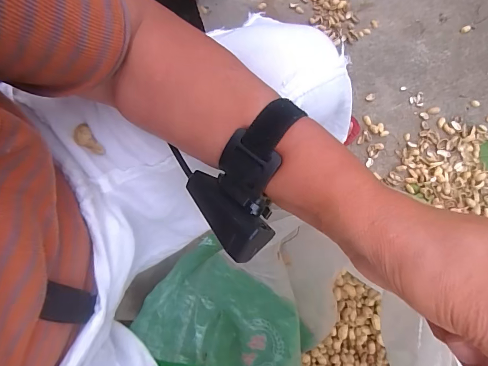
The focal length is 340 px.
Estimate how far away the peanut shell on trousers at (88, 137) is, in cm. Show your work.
Edge pixels: (79, 124), (101, 155)
Real size ≈ 3.3 cm
Size in the image = √((101 − 79)² + (155 − 124)²) = 38 px
Distance = focal length × real size ÷ size in the image = 340 × 3.3 ÷ 38 = 29.5 cm
